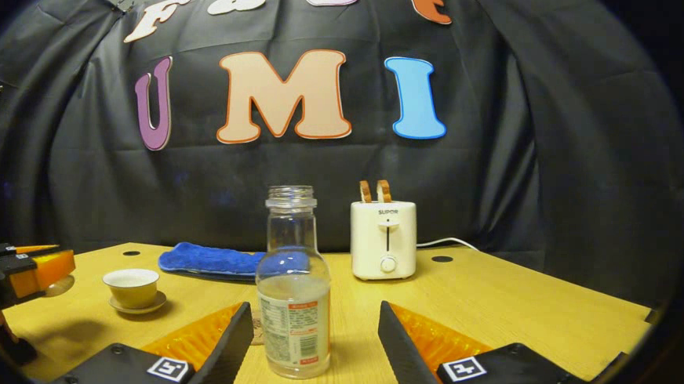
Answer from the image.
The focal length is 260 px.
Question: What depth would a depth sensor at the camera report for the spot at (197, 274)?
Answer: 0.45 meters

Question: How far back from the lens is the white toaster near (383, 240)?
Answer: 0.48 meters

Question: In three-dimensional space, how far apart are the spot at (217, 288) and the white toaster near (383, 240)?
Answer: 0.35 meters

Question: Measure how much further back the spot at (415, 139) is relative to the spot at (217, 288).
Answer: 0.30 meters

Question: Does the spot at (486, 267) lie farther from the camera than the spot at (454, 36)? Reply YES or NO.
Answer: NO

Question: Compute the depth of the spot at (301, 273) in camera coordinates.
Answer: 0.18 meters

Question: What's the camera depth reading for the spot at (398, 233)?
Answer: 0.48 meters

